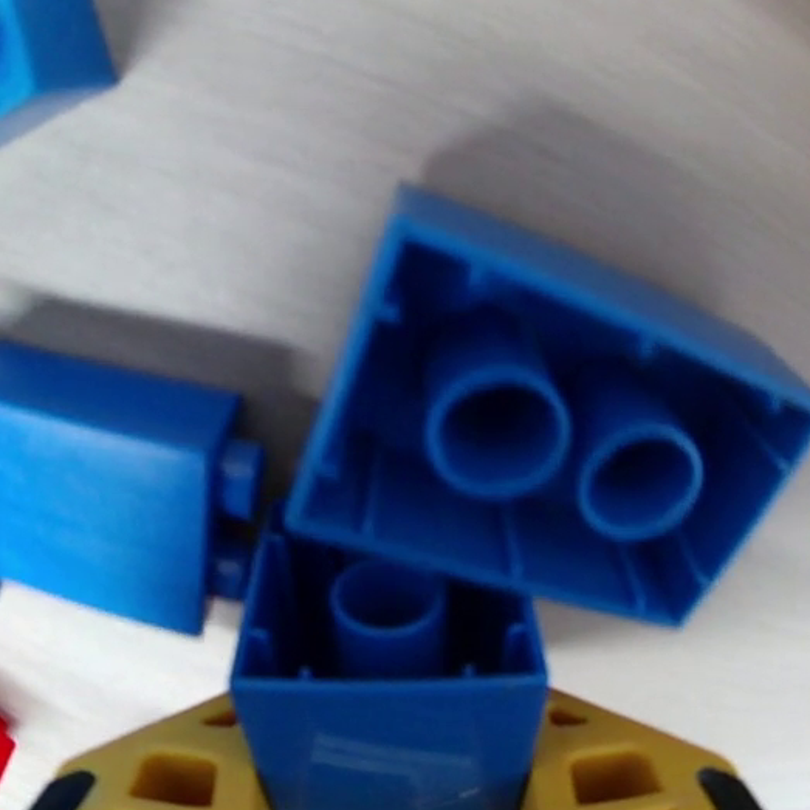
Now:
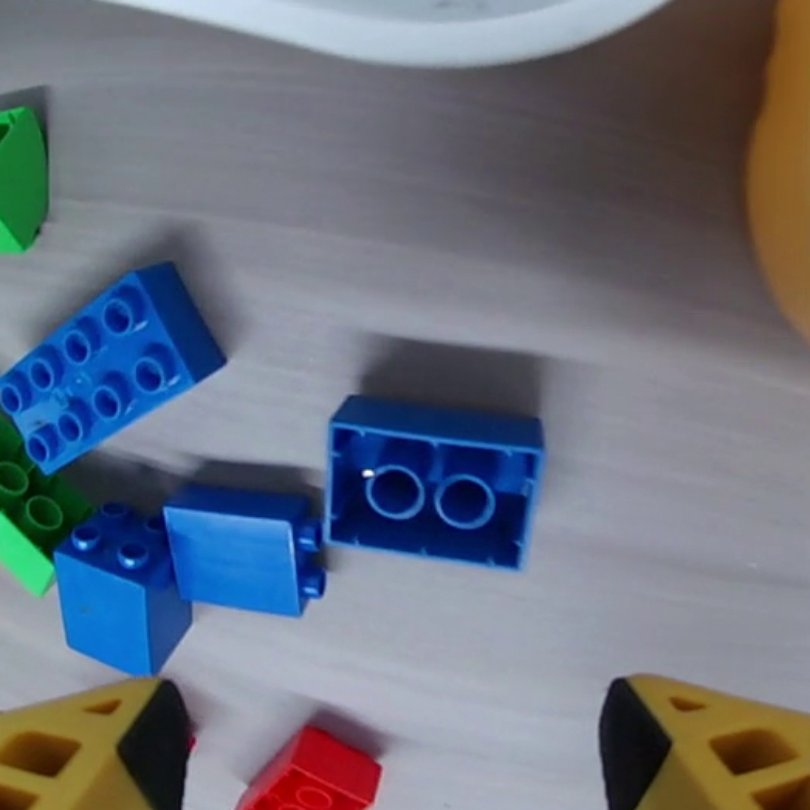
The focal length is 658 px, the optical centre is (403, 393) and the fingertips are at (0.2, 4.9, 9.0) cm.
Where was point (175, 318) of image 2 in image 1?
out of view
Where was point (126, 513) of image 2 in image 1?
out of view
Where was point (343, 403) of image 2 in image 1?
[391, 202]
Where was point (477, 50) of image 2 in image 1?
out of view
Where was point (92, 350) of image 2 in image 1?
out of view
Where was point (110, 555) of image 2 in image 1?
out of view
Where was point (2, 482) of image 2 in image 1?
out of view
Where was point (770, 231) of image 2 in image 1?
out of view
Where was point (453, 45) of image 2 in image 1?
out of view
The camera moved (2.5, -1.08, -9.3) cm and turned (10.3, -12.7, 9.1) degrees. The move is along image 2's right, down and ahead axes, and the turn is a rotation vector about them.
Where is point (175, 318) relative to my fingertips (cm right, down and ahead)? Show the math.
Same point in image 1: out of view, so can't triangulate
Depth: about 15.2 cm
Right of the camera: about -5.5 cm
Down from the camera: about -1.8 cm
From the fingertips = (right, down, depth) - fingertips = (-5.5, -1.8, 15.2) - (0.2, 4.9, 9.0) = (-5.7, -6.7, 6.2) cm
Between the fingers? no
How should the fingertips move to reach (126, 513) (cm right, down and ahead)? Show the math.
Same point in image 1: out of view, so can't triangulate
Depth: about 17.9 cm
Right of the camera: about -8.2 cm
Down from the camera: about 3.5 cm
From the fingertips = (right, down, depth) - fingertips = (-8.2, 3.5, 17.9) - (0.2, 4.9, 9.0) = (-8.4, -1.4, 8.9) cm
Between the fingers? no
